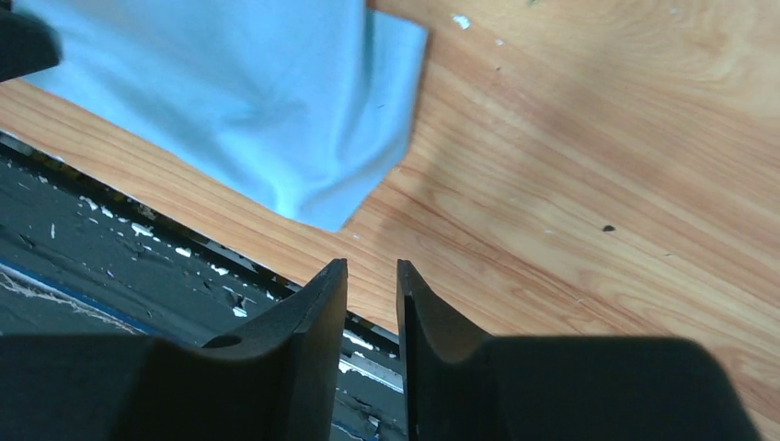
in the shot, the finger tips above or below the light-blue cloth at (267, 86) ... Below.
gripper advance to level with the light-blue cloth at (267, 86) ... 61 mm.
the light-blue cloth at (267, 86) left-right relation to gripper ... Left.
